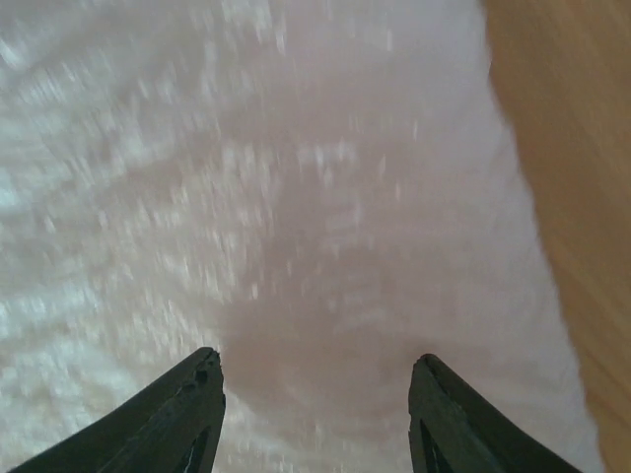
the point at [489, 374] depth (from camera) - 22.4 centimeters
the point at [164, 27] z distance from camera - 21.1 centimeters
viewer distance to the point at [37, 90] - 20.7 centimeters
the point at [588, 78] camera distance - 22.7 centimeters
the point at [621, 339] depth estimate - 22.8 centimeters
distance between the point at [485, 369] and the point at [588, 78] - 18.3 centimeters
